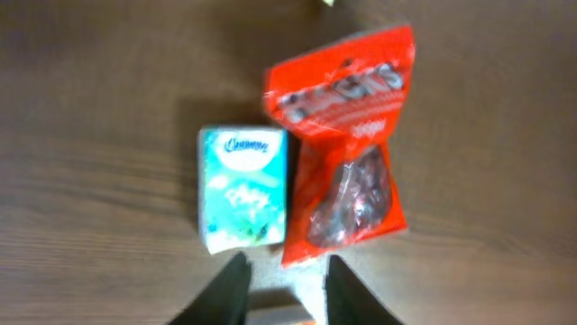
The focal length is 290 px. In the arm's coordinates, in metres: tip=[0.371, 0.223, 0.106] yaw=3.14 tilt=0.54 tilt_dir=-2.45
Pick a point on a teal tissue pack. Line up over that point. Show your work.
Teal tissue pack: pixel (241, 150)
Where the gripper would land: (223, 206)
Error right in the picture: about 0.011 m
Error up in the picture: about 0.033 m
Picture right, in the arm's axes = (cos(yaw), sin(yaw)) = (cos(3.14), sin(3.14)) = (-1.000, 0.002)
Picture up, in the arm's axes = (-sin(yaw), cos(yaw)) = (-0.002, -1.000)
Move = error right * picture right + error up * picture up = 0.011 * (-1.000, 0.002) + 0.033 * (-0.002, -1.000) = (-0.011, -0.033) m
New position = tip + move = (0.371, 0.223) + (-0.011, -0.033) = (0.360, 0.190) m
Length of the move = sqrt((-0.011)^2 + (-0.033)^2) = 0.035 m
Lined up before moving (within 0.02 m)? 0.035 >= 0.02, so no
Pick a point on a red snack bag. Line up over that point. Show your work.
Red snack bag: pixel (337, 89)
Where the gripper would land: (223, 206)
Error right in the picture: about 0.067 m
Error up in the picture: about 0.070 m
Picture right, in the arm's axes = (cos(yaw), sin(yaw)) = (cos(3.14), sin(3.14)) = (-1.000, 0.002)
Picture up, in the arm's axes = (-sin(yaw), cos(yaw)) = (-0.002, -1.000)
Move = error right * picture right + error up * picture up = 0.067 * (-1.000, 0.002) + 0.070 * (-0.002, -1.000) = (-0.067, -0.070) m
New position = tip + move = (0.371, 0.223) + (-0.067, -0.070) = (0.304, 0.153) m
Length of the move = sqrt((-0.067)^2 + (-0.070)^2) = 0.097 m
Lined up before moving (within 0.02 m)? 0.097 >= 0.02, so no
